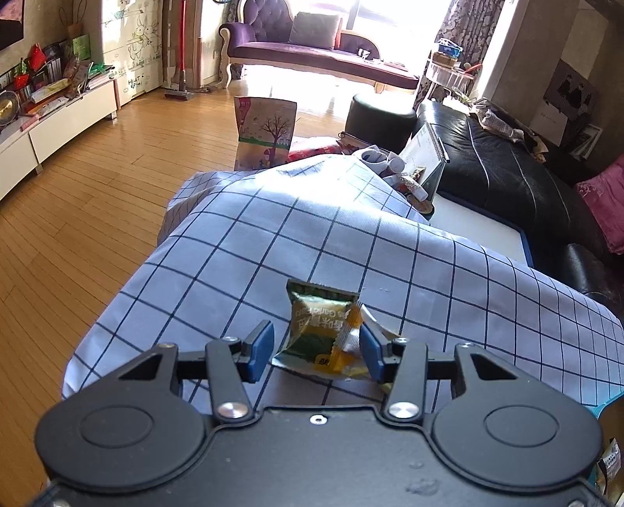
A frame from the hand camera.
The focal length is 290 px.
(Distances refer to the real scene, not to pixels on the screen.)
- Find the distance between the spot at pixel 471,37 and the spot at pixel 277,243.
- About 244.2 cm
- Measured from the camera, is the spot at pixel 348,24 farther than the spot at pixel 371,301?
- Yes
- depth from camera for the spot at pixel 236,201
- About 27.4 cm
- Has the spot at pixel 554,132 got more than 300 cm of space between it and the camera?
- No
- what is distance of the spot at pixel 511,202 to the camera
- About 91.6 cm
- Tell which is farther away: the spot at pixel 277,243 or the spot at pixel 471,37.
- The spot at pixel 471,37
